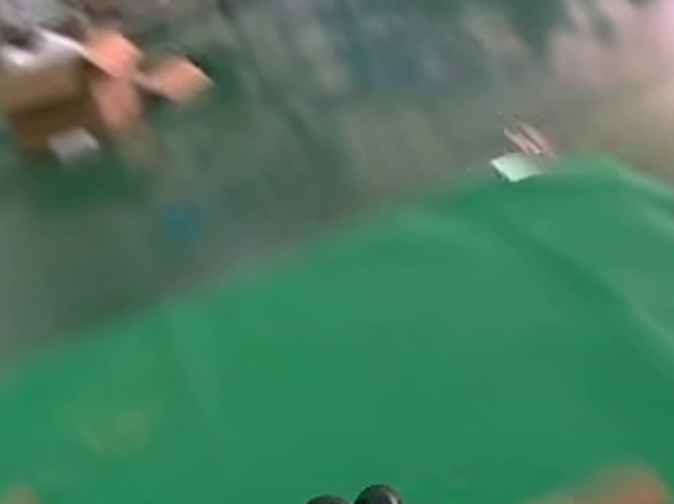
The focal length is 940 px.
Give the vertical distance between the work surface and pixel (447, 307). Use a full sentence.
Measured up from the work surface, pixel (447, 307) is at 0 mm.

